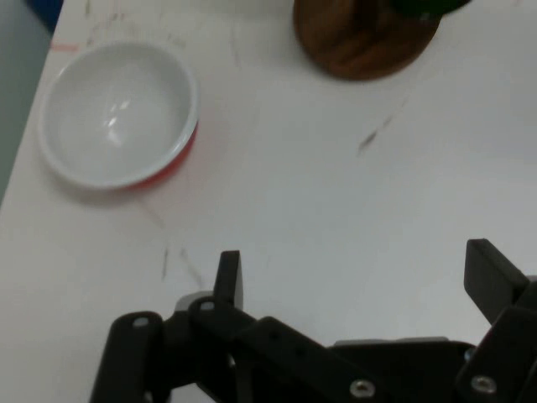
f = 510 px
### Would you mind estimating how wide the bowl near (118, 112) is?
To fit around the bowl near (118, 112), the fingers should spread 14.3 cm.

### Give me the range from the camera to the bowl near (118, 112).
The bowl near (118, 112) sits 49.8 cm from the camera.

